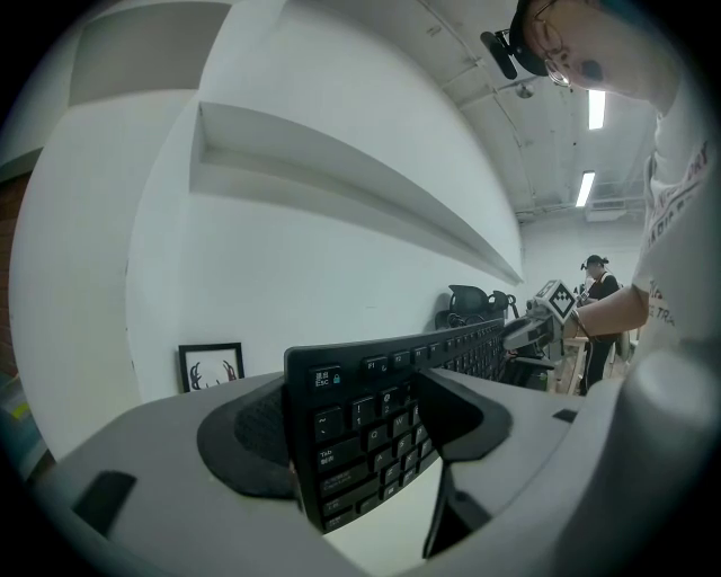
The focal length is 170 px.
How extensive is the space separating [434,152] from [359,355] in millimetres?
973

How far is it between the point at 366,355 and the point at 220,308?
0.421m

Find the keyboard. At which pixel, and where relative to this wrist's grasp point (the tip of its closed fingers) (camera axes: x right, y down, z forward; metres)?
(371, 434), offset (-0.001, 0.047, -0.016)

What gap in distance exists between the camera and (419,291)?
2.616 ft

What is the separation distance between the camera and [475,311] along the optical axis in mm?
920

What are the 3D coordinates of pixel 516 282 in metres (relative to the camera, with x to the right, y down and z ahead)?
(3.096, -0.098, 2.694)

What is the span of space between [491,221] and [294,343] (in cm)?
171.1

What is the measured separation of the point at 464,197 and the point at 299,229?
94.9 cm

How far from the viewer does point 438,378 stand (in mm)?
90

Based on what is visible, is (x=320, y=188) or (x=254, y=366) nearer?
(x=254, y=366)

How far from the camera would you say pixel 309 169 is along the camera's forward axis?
48.4 centimetres

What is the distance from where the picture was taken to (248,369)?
0.361 m

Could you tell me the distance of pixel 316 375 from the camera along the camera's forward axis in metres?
0.084

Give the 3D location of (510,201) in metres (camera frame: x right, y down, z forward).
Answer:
(2.846, -1.644, 2.401)

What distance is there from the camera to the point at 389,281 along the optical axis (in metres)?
0.676

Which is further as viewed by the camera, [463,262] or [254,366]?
[463,262]

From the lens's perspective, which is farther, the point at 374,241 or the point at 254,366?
the point at 374,241

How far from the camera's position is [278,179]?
17.00 inches
